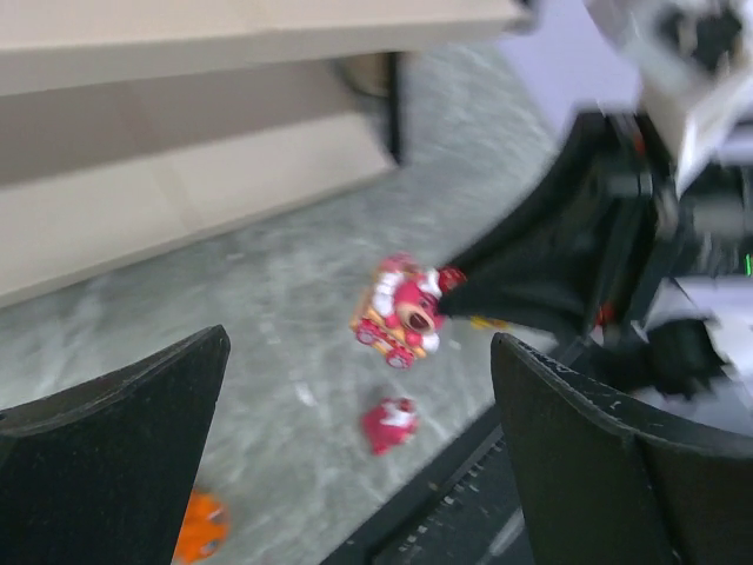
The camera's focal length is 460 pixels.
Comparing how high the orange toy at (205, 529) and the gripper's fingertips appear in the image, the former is lower.
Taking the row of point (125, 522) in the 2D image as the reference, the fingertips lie above it.
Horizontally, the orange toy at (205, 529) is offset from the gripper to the left.
